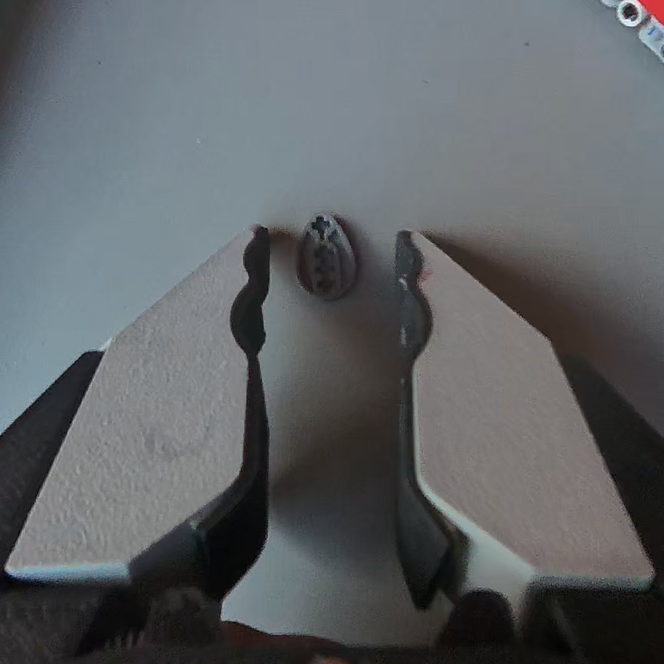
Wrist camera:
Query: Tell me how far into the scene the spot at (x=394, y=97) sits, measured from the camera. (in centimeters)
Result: approx. 16.1 cm
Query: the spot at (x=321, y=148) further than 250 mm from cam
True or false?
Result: false
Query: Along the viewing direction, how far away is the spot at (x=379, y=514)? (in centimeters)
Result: approx. 14.3 cm
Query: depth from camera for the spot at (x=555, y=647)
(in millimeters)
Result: approx. 63 mm
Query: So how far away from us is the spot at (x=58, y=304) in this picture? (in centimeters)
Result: approx. 15.1 cm
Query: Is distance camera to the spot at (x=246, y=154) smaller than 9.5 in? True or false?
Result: true
